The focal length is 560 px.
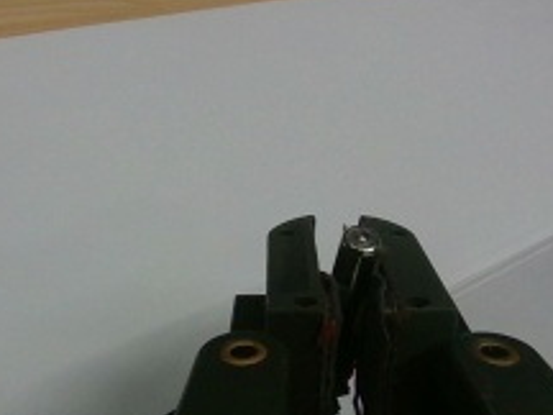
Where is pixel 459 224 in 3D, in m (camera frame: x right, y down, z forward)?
(0.064, 0.006, 0.193)

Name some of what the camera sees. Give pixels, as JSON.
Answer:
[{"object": "small silver screw", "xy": [367, 239]}]

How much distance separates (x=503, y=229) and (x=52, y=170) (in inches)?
6.10

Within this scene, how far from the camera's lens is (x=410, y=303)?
0.256 feet

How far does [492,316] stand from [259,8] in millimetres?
196

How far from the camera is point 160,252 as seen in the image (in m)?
0.165

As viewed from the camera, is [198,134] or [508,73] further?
[508,73]

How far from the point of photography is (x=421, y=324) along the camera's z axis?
7.5cm

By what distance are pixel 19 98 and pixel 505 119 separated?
0.657 ft

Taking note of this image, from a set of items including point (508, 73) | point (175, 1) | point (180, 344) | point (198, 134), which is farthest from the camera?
point (175, 1)

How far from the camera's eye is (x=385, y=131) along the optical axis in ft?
0.747

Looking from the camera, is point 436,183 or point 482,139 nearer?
point 436,183

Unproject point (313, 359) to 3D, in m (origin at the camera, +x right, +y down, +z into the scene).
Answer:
(0.005, 0.022, 0.079)

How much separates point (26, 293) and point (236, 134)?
9.6 centimetres

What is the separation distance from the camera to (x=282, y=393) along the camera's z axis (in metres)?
0.063

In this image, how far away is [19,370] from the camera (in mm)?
132

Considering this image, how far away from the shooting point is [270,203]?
18.7 cm

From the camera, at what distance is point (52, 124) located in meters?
0.200
